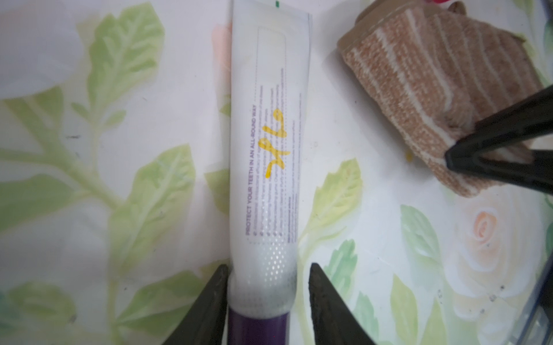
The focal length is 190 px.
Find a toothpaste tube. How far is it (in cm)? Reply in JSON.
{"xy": [271, 28], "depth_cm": 10.6}
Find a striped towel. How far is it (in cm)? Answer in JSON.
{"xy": [429, 72], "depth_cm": 10.5}
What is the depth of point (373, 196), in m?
0.127
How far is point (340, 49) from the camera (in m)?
0.113
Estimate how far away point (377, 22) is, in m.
0.102
